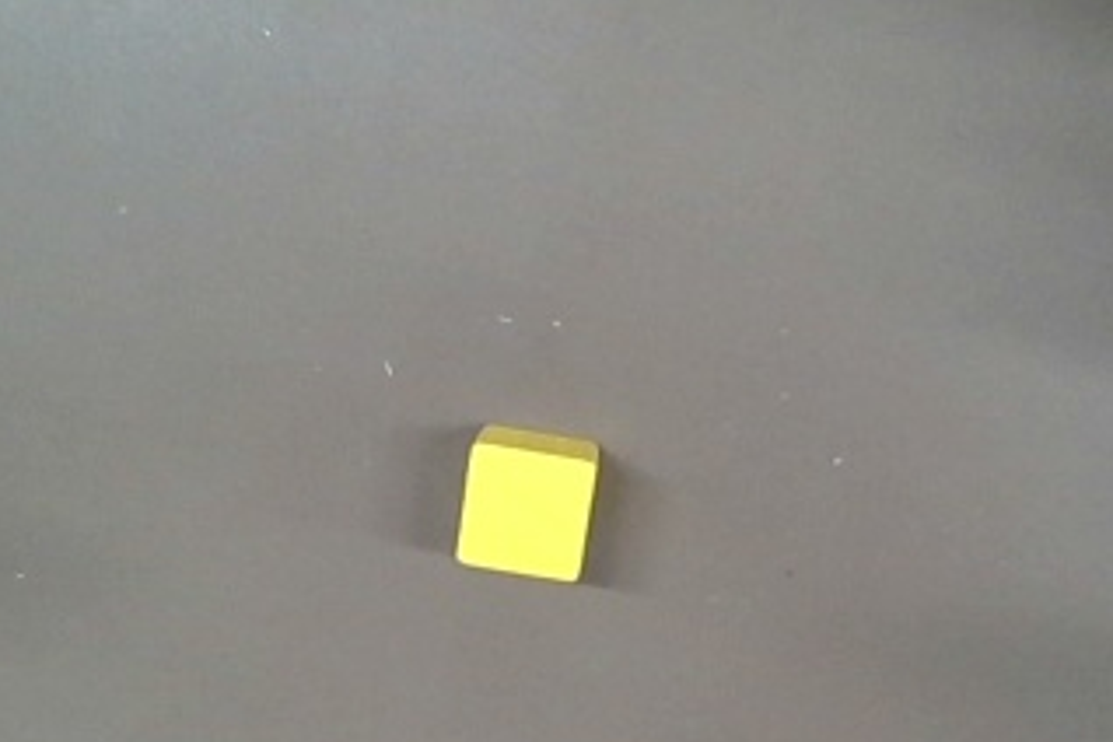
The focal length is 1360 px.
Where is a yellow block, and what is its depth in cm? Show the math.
Location: (530, 481)
Opposite edges: (517, 570), (540, 432)
Apparent size = √((540 − 517)² + (570 − 432)²) = 140 px
Real size ≈ 5.7 cm
Depth = focal length × real size ÷ apparent size = 1360 × 5.7 ÷ 140 = 55.4 cm
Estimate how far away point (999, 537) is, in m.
0.58
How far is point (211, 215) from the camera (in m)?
0.57
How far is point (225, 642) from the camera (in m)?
0.61
